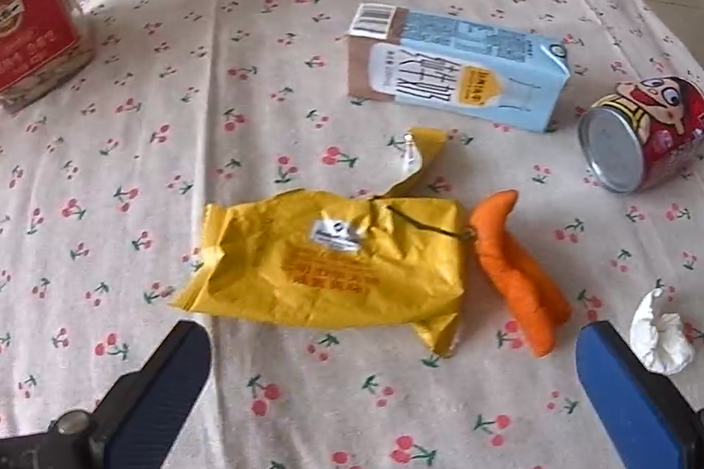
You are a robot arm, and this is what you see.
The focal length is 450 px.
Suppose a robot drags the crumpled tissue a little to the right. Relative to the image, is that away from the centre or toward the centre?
away from the centre
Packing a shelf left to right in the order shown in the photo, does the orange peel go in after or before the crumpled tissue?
before
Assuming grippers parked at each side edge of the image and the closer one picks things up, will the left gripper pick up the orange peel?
no
